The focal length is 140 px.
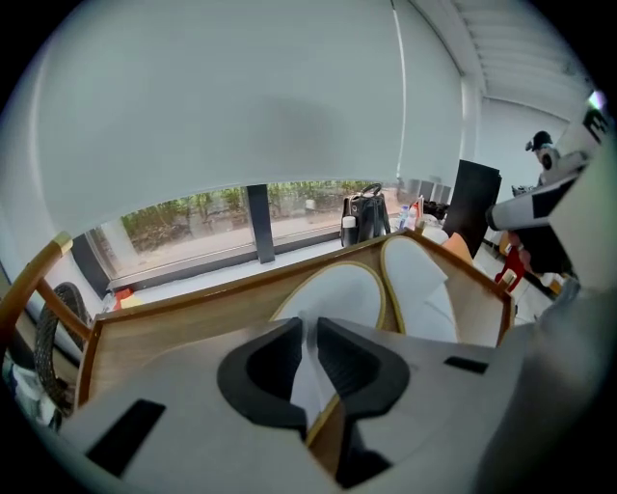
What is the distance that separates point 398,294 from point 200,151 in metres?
0.582

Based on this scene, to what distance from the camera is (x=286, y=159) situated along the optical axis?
466 mm

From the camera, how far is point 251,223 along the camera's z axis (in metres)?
0.568

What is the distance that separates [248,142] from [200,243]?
0.592m

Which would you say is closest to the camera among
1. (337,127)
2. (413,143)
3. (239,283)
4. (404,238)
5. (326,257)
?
(239,283)

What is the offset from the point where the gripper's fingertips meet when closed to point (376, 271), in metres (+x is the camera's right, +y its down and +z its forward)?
(0.100, -0.014, 0.105)

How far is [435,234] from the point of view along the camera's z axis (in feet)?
2.708

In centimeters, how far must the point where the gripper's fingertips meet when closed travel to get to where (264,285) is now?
10.0

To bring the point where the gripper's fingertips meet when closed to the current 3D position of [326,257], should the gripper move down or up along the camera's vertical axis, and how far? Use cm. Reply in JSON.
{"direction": "up", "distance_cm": 3.7}

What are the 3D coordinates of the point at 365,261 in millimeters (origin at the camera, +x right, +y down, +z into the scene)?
(97, 25, 232)

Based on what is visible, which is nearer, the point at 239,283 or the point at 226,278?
the point at 239,283

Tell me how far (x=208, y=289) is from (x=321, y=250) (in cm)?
65.8

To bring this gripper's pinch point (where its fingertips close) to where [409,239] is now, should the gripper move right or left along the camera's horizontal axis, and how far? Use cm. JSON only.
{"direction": "right", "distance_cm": 18.9}

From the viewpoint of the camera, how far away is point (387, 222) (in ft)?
2.384

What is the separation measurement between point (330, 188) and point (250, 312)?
38.00 inches

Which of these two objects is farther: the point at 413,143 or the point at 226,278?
the point at 413,143

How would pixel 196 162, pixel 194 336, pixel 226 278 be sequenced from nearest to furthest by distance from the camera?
pixel 194 336, pixel 196 162, pixel 226 278

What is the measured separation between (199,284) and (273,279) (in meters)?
0.572

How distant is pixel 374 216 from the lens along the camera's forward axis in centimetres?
68.0

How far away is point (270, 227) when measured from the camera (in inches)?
23.73

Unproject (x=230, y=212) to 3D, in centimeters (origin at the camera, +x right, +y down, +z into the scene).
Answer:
(-39.8, -17.6, 69.6)

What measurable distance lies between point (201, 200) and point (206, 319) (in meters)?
0.696

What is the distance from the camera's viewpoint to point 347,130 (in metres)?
0.507

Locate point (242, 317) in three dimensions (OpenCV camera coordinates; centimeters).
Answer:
(-7.4, 8.1, 14.9)

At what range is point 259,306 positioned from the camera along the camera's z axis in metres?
0.162

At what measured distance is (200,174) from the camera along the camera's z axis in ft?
1.181

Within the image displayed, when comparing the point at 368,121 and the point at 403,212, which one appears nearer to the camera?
the point at 368,121
